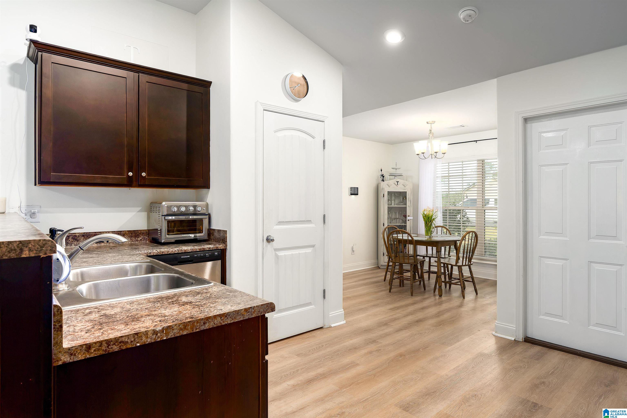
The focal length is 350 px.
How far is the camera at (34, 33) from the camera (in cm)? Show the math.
Edges: (28, 24), (28, 41)
Actual size ~ 10.9 cm
Apparent size = 41 - 24 = 17 px
Depth = focal length * actual size / apparent size = 350 * 10.9 / 17 = 224.4 cm
